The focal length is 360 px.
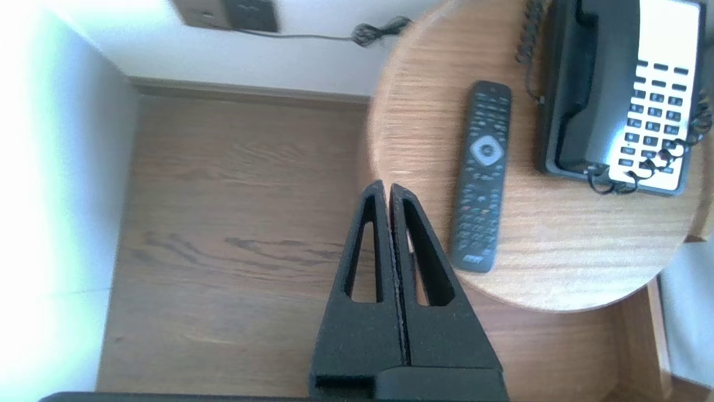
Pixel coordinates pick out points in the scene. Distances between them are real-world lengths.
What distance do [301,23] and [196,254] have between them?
0.653 m

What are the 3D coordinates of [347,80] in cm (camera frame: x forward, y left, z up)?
(95.6, 2.5, 33.3)

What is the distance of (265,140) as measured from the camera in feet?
3.465

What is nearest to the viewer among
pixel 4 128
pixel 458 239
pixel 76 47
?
pixel 458 239

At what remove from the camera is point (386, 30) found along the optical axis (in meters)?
0.711

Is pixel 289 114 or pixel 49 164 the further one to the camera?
pixel 289 114

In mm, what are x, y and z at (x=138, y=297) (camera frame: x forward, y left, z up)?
(960, 585, -243)

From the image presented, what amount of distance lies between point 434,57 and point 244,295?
2.624ft

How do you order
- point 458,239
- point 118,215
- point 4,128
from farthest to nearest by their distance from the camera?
point 118,215 → point 4,128 → point 458,239

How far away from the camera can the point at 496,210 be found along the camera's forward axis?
38.9cm

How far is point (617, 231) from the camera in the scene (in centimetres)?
40.6

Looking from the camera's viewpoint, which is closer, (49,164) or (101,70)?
(49,164)

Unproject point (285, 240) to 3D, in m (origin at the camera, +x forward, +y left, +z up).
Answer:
(1.017, 0.202, -0.095)

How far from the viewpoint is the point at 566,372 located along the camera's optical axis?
472 millimetres

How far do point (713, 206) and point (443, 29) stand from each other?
0.362 m

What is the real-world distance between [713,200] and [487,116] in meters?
0.266

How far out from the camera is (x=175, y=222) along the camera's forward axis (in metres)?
0.999

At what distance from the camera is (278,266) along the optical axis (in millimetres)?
1003

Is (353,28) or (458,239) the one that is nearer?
(458,239)

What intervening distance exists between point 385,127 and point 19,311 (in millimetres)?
746

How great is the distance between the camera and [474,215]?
386 mm

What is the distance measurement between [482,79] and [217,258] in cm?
83.0

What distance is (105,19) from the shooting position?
2.468ft
